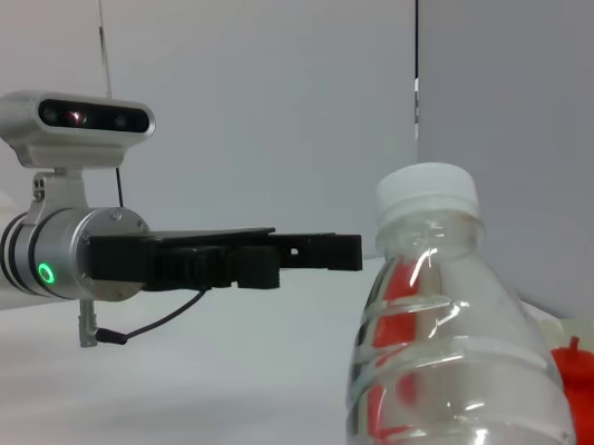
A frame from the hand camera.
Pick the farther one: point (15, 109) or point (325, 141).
Point (325, 141)

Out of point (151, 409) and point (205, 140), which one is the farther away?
Point (205, 140)

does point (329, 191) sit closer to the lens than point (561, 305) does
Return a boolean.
False

